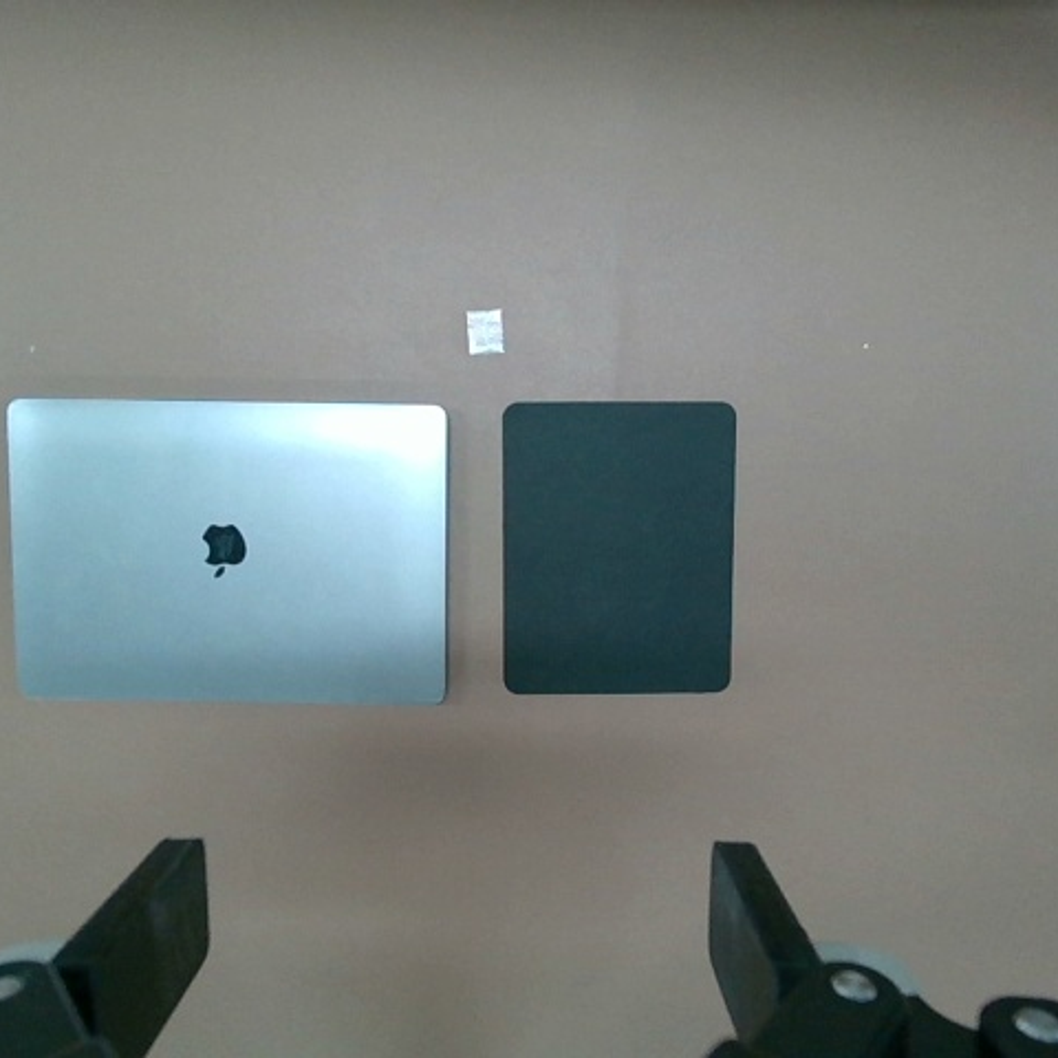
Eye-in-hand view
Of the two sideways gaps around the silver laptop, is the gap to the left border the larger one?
no
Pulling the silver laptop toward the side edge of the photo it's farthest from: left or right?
right
